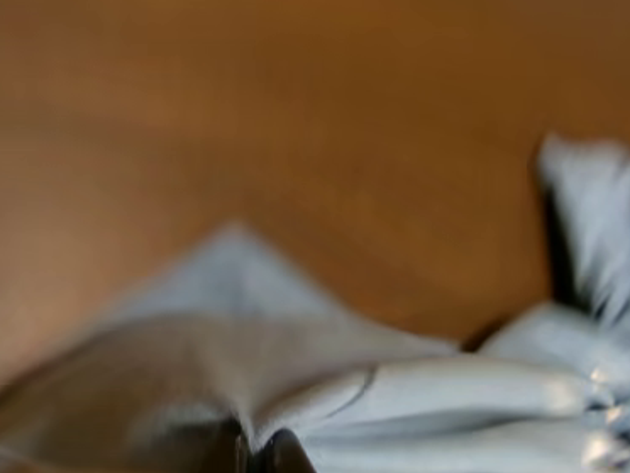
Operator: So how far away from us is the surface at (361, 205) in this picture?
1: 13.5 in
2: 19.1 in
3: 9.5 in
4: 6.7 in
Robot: 1: 13.5 in
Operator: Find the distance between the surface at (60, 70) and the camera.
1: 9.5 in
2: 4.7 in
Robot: 1: 9.5 in
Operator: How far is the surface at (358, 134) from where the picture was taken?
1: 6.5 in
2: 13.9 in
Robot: 2: 13.9 in
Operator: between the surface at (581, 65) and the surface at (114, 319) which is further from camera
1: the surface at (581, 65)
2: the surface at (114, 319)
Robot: 1: the surface at (581, 65)
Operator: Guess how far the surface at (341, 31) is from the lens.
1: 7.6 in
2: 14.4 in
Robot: 2: 14.4 in
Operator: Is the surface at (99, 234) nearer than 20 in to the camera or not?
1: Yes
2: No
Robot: 1: Yes
